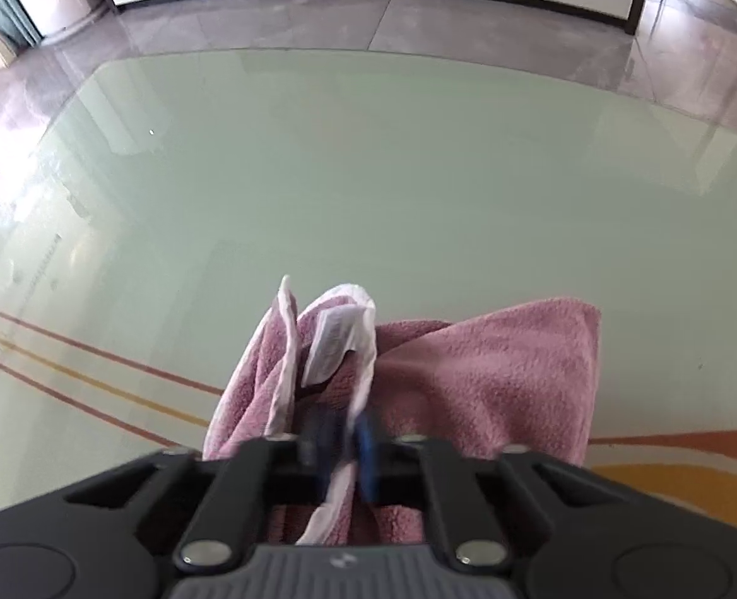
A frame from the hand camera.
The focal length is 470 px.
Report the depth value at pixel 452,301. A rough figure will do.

0.28 meters

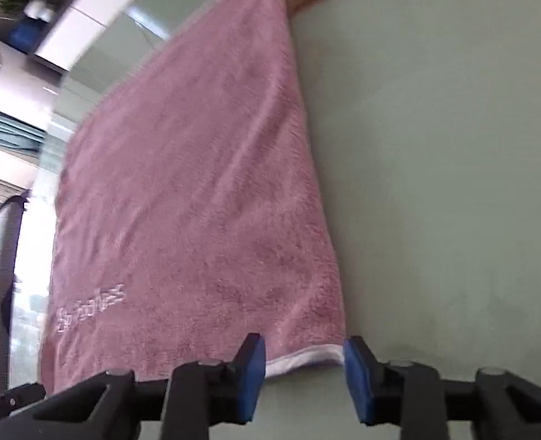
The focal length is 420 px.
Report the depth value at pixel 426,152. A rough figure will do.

0.18 meters

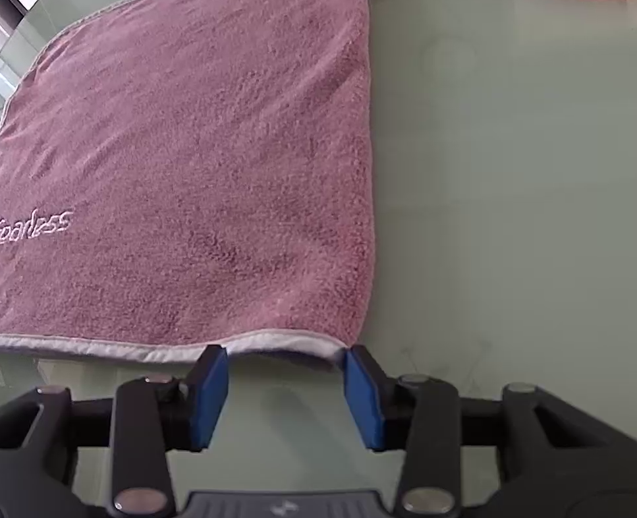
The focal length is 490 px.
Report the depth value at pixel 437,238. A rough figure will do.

0.19 meters

